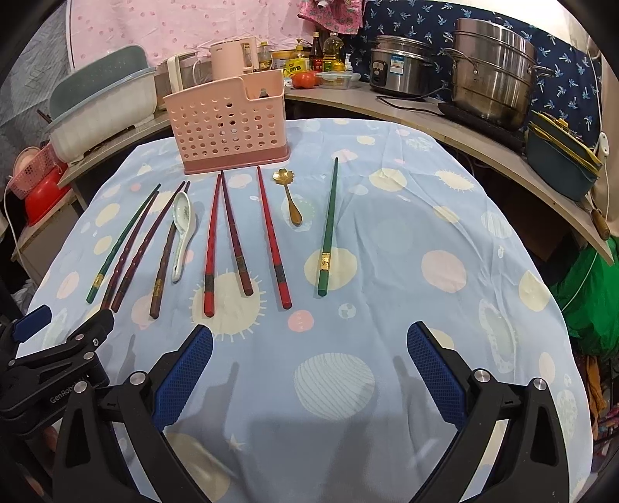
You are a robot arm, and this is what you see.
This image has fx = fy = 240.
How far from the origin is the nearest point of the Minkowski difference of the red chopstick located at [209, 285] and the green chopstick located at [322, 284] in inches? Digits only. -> 3
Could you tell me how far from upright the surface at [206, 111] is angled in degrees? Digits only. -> 0
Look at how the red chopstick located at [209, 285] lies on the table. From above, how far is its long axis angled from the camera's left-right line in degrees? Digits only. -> 78
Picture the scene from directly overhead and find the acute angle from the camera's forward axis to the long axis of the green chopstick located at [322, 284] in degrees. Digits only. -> 10
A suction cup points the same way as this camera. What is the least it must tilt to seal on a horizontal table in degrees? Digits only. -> 44
